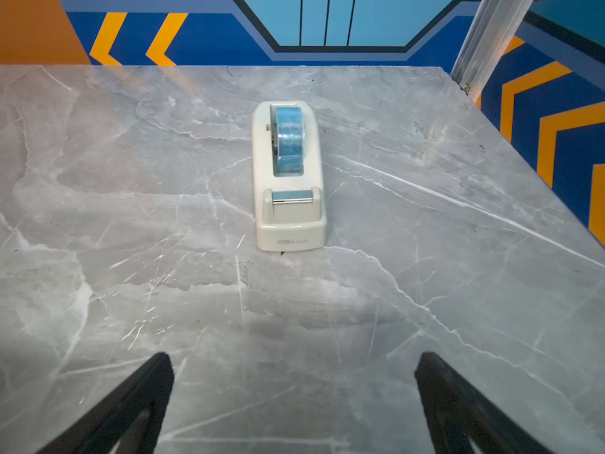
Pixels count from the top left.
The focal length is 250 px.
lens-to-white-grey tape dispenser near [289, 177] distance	7.3 inches
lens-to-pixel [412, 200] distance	8.8 inches
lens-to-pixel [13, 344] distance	5.6 inches
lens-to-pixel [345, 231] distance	7.9 inches
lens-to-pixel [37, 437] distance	4.8 inches
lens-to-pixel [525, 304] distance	6.9 inches
